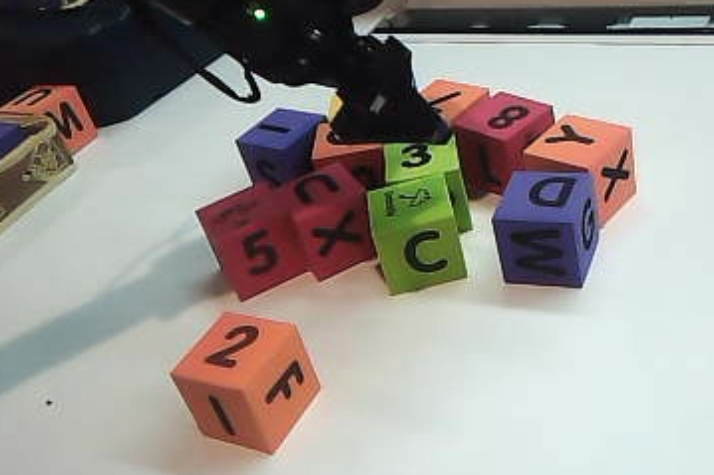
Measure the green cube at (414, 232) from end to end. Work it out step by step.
Real span ~ 6.9 cm
Opposite edges: (402, 181), (428, 285)
Span in pixels = sqrt((428 - 402)**2 + (285 - 181)**2) = 107 px
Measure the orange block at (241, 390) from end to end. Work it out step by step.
Real span ~ 7.9 cm
Opposite edges: (203, 432), (296, 331)
Span in pixels = sqrt((296 - 203)**2 + (432 - 331)**2) = 137 px
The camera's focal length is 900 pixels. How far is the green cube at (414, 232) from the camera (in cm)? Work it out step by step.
Depth = focal length * real span / span in pixels = 900 * 6.9 / 107 = 58.0 cm
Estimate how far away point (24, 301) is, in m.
0.656
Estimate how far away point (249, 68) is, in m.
0.496
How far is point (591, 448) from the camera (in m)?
0.447
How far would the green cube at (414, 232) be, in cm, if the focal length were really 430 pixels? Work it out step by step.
Depth = focal length * real span / span in pixels = 430 * 6.9 / 107 = 27.7 cm
